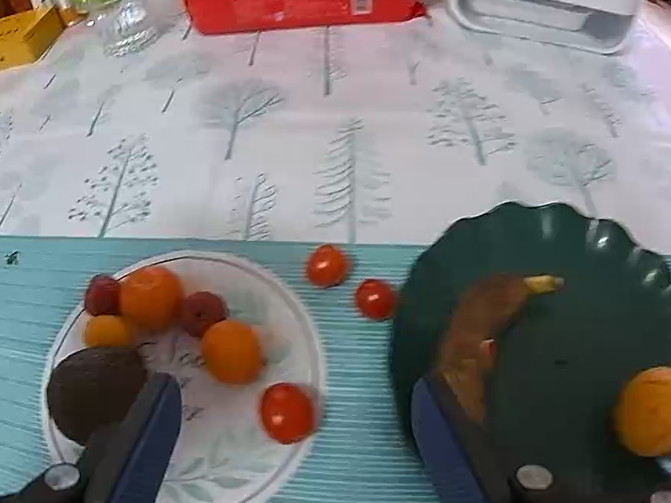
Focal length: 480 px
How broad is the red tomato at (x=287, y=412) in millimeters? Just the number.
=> 32
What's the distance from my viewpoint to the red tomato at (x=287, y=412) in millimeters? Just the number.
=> 263
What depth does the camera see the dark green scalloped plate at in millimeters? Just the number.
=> 284
